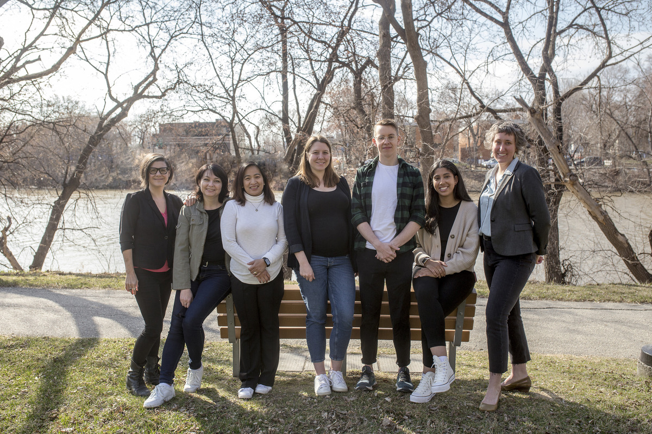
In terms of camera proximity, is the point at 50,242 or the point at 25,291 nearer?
the point at 25,291

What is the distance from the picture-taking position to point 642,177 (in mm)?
9898

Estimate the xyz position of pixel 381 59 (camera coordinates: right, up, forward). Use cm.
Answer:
(104, 298, 834)

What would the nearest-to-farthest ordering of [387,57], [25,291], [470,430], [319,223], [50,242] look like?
[470,430]
[319,223]
[25,291]
[387,57]
[50,242]

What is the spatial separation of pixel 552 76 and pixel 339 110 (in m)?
4.64

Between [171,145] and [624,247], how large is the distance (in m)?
10.0

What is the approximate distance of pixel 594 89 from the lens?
29.5ft

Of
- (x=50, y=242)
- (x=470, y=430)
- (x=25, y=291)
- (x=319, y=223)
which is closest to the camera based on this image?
(x=470, y=430)

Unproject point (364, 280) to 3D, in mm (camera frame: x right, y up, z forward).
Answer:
(283, -465, 3215)

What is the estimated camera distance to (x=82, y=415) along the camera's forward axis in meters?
2.92

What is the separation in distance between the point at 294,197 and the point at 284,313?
1.00 m

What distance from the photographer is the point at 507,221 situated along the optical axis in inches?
117

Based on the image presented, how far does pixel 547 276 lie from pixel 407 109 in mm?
5120

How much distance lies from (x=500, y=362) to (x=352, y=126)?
715 cm

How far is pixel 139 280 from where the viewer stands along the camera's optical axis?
3.28 m

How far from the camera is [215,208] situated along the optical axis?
3.37 m

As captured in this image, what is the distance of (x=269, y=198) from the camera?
3293mm

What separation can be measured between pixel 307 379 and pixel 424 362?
103 cm

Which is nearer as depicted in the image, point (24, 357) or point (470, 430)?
point (470, 430)

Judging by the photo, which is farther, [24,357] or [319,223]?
[24,357]

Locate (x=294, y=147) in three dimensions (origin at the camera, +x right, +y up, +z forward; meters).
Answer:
(-0.69, 1.51, 9.61)

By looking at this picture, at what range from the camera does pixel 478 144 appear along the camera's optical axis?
40.1 ft

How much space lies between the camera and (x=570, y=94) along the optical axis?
9094mm
